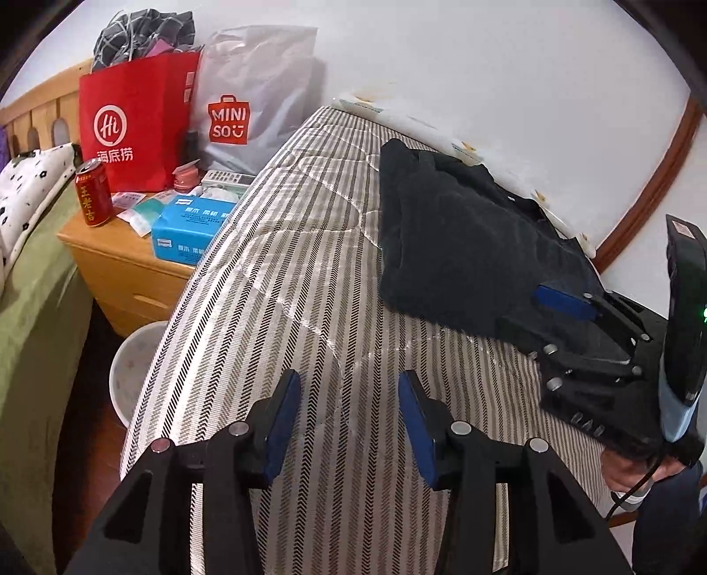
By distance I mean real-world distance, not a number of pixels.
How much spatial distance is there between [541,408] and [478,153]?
21.39 inches

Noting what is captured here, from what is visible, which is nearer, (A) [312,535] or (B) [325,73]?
(A) [312,535]

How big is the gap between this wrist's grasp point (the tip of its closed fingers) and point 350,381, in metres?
0.004

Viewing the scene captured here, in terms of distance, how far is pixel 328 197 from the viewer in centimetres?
22.8

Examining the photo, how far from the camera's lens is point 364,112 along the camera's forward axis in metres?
0.427

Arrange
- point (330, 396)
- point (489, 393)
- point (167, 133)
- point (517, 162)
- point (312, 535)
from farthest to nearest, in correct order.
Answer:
point (517, 162)
point (167, 133)
point (489, 393)
point (330, 396)
point (312, 535)

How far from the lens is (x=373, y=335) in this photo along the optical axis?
155 mm

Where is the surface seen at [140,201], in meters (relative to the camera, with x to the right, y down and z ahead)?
(-0.369, -0.186, 0.355)

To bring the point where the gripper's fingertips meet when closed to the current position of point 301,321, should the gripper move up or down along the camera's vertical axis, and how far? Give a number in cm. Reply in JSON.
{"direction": "up", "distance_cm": 2.7}

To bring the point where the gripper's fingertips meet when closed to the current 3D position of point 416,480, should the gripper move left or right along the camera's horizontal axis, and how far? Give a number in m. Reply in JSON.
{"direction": "right", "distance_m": 0.033}

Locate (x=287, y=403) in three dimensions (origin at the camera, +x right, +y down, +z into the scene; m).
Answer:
(-0.022, 0.036, 0.095)

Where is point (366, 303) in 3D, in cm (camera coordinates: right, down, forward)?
(1.1, -0.2, 16.8)

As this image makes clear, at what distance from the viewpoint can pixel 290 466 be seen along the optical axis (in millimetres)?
99

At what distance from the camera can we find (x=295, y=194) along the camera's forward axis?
214 mm

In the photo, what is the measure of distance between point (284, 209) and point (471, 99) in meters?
0.500

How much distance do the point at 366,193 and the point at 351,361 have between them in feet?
0.587

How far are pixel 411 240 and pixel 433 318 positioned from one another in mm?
57

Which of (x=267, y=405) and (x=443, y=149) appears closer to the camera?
(x=267, y=405)

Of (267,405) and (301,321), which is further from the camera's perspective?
(301,321)

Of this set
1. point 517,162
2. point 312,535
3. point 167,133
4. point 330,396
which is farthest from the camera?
point 517,162

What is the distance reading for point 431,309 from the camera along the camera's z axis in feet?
0.569

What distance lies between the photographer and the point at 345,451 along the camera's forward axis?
0.111 metres

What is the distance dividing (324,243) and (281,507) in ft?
0.534

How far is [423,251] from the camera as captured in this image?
184 mm

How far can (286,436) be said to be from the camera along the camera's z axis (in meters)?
0.085

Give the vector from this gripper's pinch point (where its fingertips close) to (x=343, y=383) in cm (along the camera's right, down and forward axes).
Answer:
(-0.2, 0.3, 0.1)

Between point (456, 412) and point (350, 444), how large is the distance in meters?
0.066
